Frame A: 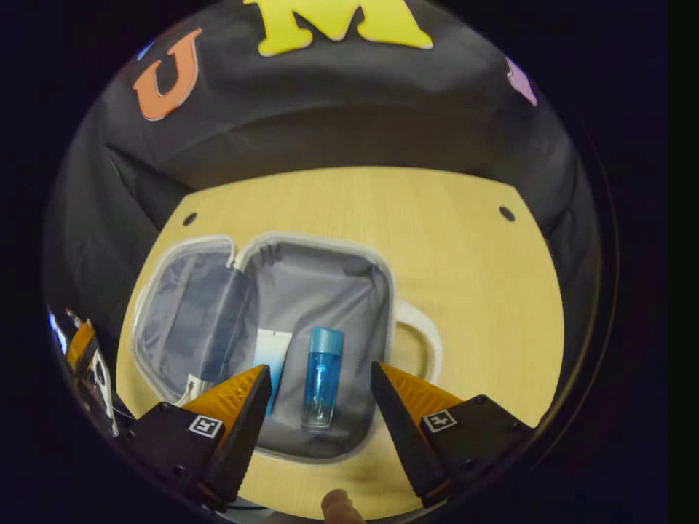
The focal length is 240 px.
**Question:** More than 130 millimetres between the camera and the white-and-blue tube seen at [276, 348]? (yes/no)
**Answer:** Yes.

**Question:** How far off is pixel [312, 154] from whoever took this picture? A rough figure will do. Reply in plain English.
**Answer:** Somewhere near 555 millimetres.

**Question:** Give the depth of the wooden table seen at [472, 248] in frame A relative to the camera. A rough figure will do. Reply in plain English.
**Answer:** Approximately 401 millimetres.

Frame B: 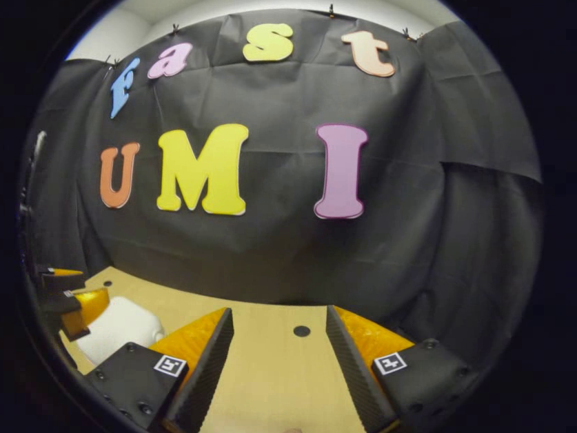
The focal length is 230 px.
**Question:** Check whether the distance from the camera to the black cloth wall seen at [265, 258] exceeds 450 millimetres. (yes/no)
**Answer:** Yes.

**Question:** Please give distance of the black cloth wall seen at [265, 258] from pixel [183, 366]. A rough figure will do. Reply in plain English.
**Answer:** Estimated: 655 millimetres.

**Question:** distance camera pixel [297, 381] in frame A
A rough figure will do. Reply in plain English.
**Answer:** Depth: 262 millimetres.

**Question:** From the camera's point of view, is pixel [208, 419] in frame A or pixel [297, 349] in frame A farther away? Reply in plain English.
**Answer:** Probably pixel [297, 349] in frame A.

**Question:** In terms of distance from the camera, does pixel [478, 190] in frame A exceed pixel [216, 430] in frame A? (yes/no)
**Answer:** Yes.

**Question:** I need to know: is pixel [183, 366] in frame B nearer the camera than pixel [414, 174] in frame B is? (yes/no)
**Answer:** Yes.

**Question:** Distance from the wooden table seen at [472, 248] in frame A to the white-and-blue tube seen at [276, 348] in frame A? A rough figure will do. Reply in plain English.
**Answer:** Just about 378 millimetres.

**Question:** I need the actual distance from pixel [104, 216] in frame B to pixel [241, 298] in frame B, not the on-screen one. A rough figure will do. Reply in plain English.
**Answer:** Just about 704 millimetres.

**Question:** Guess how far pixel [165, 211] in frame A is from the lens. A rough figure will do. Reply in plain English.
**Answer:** It's about 599 millimetres away.

